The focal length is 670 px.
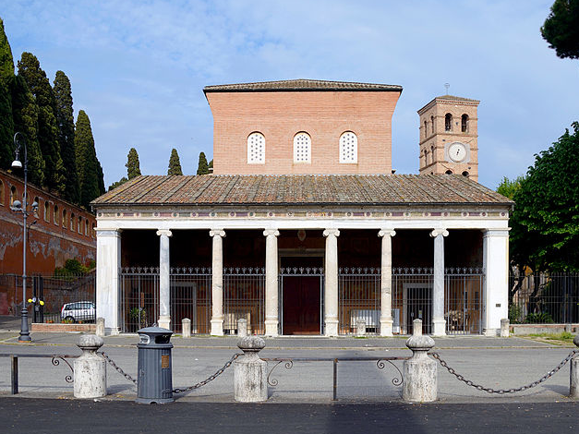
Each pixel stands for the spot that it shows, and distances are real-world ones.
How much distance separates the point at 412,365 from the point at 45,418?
5.25 m

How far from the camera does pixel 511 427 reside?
27.5ft

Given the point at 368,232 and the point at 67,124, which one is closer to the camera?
the point at 368,232

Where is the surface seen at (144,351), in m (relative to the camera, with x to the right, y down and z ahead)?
(-2.17, 2.01, 10.16)

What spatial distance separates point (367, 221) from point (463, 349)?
6.49 metres

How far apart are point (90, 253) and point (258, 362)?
4722cm

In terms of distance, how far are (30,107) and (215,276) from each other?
91.0 feet

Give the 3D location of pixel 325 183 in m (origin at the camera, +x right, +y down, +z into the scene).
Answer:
(1.51, -1.41, 28.04)

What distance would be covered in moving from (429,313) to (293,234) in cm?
661

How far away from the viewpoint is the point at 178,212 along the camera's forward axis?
82.2 ft

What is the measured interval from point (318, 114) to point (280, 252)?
740cm

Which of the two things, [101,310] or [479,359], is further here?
[101,310]

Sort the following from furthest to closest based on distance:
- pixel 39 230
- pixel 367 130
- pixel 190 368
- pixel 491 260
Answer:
1. pixel 39 230
2. pixel 367 130
3. pixel 491 260
4. pixel 190 368

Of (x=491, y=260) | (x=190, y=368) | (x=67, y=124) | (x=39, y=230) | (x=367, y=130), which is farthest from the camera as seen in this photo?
(x=67, y=124)

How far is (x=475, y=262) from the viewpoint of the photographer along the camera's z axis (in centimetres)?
2757

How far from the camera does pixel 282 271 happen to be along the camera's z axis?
2535 centimetres

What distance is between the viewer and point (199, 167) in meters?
68.6

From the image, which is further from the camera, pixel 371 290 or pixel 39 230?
pixel 39 230

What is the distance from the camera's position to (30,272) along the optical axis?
131 ft

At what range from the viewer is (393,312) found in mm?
27795

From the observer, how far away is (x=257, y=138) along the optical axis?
105 feet

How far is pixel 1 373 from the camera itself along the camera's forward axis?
45.8 feet

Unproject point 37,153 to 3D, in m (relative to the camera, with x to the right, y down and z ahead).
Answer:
(-16.97, -4.27, 45.91)
